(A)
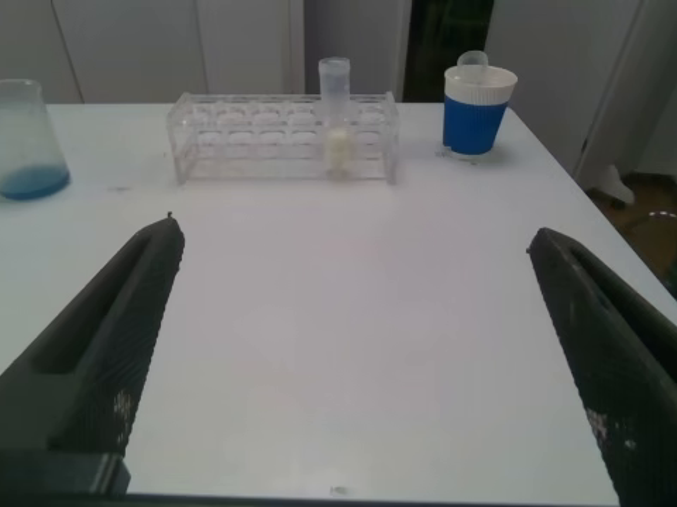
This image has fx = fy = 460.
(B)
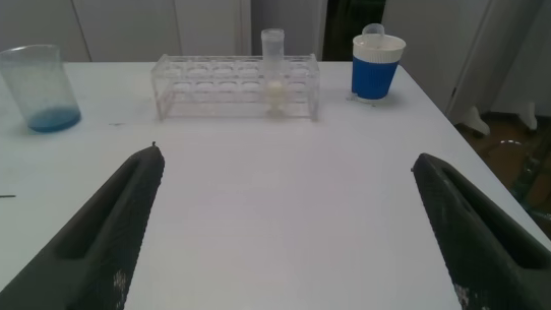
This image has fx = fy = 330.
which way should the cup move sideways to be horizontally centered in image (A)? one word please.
left

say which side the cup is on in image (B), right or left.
left

